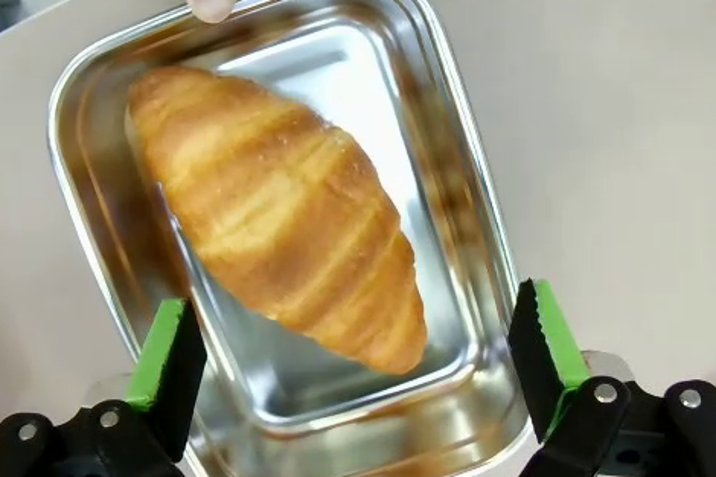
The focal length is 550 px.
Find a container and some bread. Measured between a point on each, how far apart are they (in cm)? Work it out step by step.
Container: at (459, 180), depth ≈ 18.4 cm
Bread: at (279, 215), depth ≈ 17.5 cm
Difference across the image ≈ 6.1 cm
Depth difference = 18.4 - 17.5 = 0.9 cm
Straight-line distance = √(difference across the image² + depth difference²) = √(6.1² + 0.9²) = 6.2 cm
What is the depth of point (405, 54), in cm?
19.6
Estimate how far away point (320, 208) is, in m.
0.176
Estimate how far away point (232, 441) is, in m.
0.209
